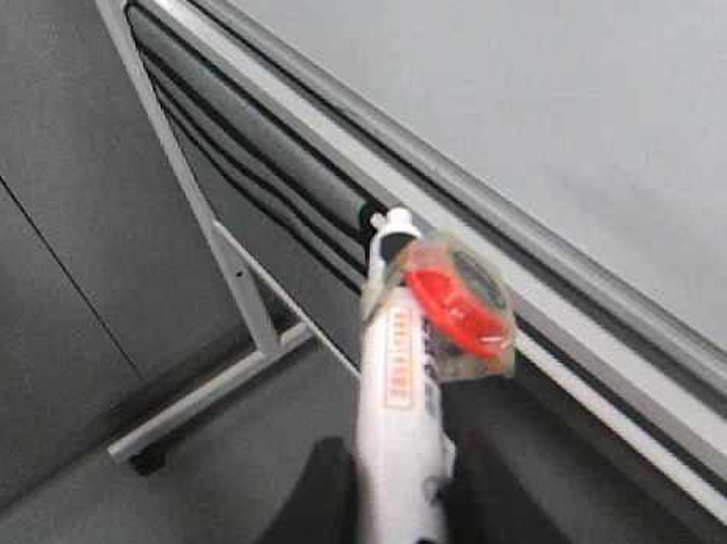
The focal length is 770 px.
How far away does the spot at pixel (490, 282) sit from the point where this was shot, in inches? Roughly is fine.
6
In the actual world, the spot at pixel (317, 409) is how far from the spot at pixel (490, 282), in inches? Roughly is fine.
45
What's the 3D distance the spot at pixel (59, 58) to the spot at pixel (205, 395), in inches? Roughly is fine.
23
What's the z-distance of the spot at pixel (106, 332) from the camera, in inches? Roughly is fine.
44
